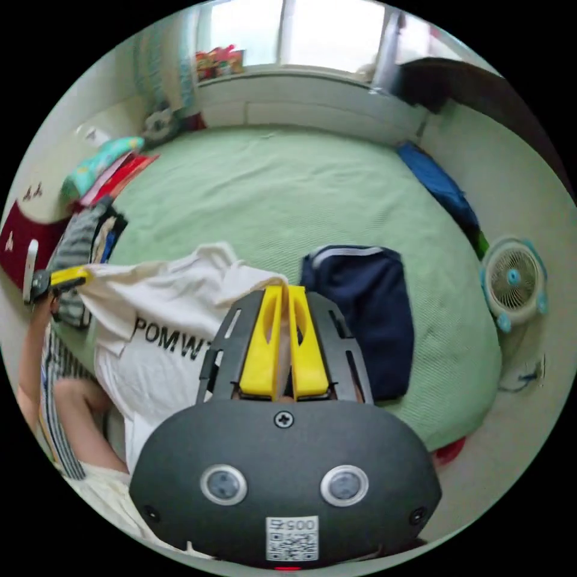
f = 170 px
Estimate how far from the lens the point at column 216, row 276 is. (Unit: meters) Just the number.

0.308

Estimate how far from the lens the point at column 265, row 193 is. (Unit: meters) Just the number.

0.443

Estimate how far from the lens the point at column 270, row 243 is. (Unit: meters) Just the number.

0.358

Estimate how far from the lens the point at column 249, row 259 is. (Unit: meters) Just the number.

0.340

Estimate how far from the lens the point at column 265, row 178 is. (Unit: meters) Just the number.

0.484

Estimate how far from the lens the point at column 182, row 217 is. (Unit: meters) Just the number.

0.397

